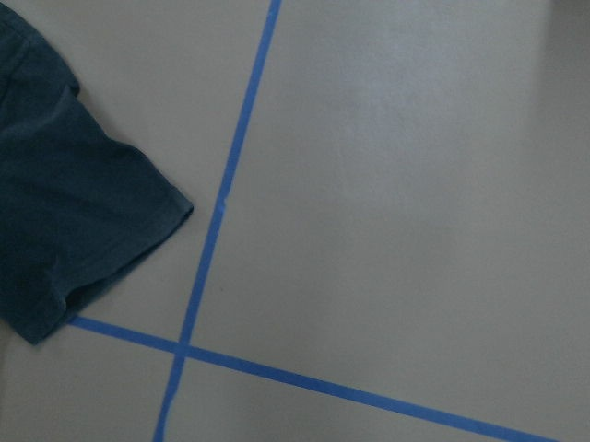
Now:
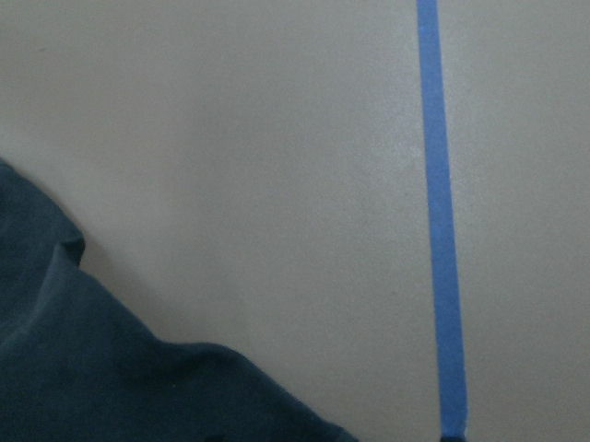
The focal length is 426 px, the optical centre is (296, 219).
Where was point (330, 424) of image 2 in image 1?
[173, 186]
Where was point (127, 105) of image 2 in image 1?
[111, 18]
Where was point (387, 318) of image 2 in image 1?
[209, 150]
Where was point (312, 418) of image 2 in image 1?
[167, 182]
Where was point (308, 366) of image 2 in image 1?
[171, 163]
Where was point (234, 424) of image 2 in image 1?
[135, 180]
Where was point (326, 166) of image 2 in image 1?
[203, 76]
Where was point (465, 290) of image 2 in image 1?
[245, 145]
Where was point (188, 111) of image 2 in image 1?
[142, 30]
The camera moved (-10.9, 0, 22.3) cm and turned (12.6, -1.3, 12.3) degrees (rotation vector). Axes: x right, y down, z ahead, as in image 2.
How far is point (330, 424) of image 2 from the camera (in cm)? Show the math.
In image 1: (173, 186)
Lens distortion: small
Corrected for the turn = (173, 186) rotated by (-12.6, 1.3, -12.3) degrees = (188, 306)
Disparity in x = 188 - 330 = -142 px
Pixels from centre = 188 - 296 = -108 px
Depth = (focal length × move right - pixels from centre × move ahead) / disparity = (426 × (-10.9) - (-108) × 22.3) / (-142) = (-4643.4 - (-2408.4)) / (-142) = -2235 / (-142) = 15.7 cm
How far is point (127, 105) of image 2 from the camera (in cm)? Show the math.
In image 1: (111, 18)
Lens distortion: small
Corrected for the turn = (111, 18) rotated by (-12.6, 1.3, -12.3) degrees = (108, 163)
Disparity in y = 163 - 105 = 58 px
Pixels from centre = 163 - 219 = -56 px
Depth = (focal length × move down - pixels from centre × move ahead) / disparity = (426 × 0 - (-56) × 22.3) / 58 = (0 - (-1248.8)) / 58 = 1248.8 / 58 = 21.5 cm
